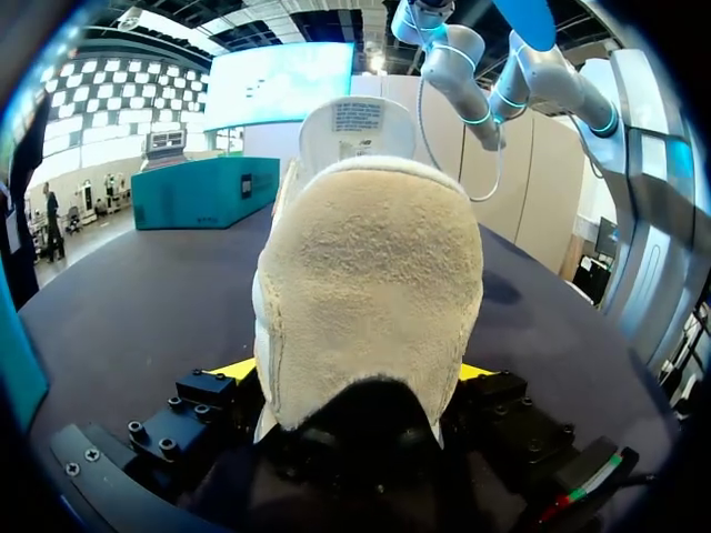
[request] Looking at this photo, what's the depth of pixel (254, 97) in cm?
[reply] 114.7
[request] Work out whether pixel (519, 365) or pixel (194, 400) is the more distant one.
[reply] pixel (519, 365)
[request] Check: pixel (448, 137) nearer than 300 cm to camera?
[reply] yep
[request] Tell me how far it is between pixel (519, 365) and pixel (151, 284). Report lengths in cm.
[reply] 37.9
